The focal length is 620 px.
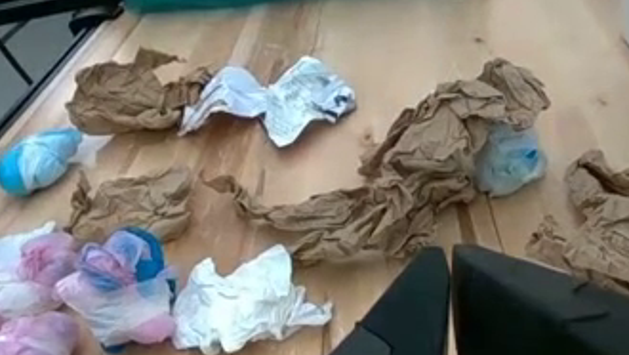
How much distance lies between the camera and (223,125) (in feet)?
1.543

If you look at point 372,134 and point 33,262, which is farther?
point 372,134

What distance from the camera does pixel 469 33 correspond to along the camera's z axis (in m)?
0.494

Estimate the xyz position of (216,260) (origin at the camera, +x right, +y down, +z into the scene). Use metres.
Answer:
(-0.053, 0.046, 0.350)

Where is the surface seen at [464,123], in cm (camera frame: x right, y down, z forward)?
(8.0, -2.9, 32.3)

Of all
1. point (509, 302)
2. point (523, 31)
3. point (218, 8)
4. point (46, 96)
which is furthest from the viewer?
point (218, 8)

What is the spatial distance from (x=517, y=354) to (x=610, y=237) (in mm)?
220

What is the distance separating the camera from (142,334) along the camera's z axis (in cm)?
29.9

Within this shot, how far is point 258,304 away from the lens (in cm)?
29.1

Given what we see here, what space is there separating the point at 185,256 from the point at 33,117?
0.280 meters

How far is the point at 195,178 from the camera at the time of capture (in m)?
0.421

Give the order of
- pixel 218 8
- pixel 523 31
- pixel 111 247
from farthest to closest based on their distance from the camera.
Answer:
pixel 218 8
pixel 523 31
pixel 111 247

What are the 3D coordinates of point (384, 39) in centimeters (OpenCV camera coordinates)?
(6.1, -11.9, 52.5)

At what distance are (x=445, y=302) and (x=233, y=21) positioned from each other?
59.2cm

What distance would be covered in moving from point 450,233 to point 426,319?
247 mm

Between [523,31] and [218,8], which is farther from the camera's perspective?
[218,8]

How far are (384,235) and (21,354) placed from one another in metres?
0.172

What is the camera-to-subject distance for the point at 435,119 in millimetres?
334

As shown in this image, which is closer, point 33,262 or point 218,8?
point 33,262

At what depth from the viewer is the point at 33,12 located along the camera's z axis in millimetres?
818

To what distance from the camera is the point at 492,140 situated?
312 mm

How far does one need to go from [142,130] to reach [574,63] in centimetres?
32.7

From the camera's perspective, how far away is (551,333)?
0.065 metres
